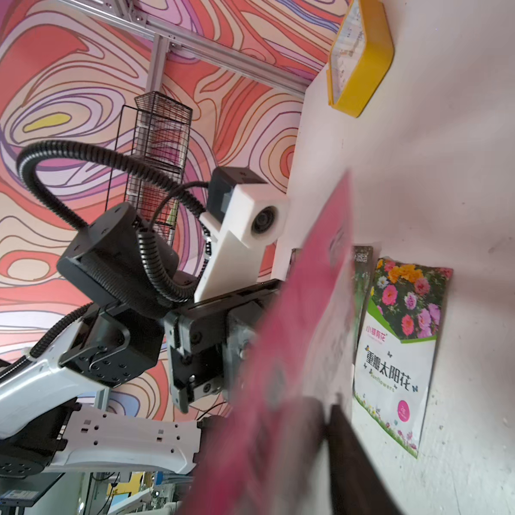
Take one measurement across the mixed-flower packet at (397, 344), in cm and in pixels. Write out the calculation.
Physical span ≈ 14.9 cm
Edges: (382, 427), (413, 264)
Apparent span = sqrt((413 - 382)^2 + (427 - 264)^2) = 166 px
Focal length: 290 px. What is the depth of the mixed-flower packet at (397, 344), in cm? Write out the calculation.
Depth = focal length * physical span / apparent span = 290 * 14.9 / 166 = 26.0 cm
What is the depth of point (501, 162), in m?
0.211
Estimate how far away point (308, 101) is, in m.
0.741
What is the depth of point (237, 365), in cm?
19.8
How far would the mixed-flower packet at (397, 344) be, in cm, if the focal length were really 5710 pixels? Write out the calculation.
Depth = focal length * physical span / apparent span = 5710 * 14.9 / 166 = 512.5 cm
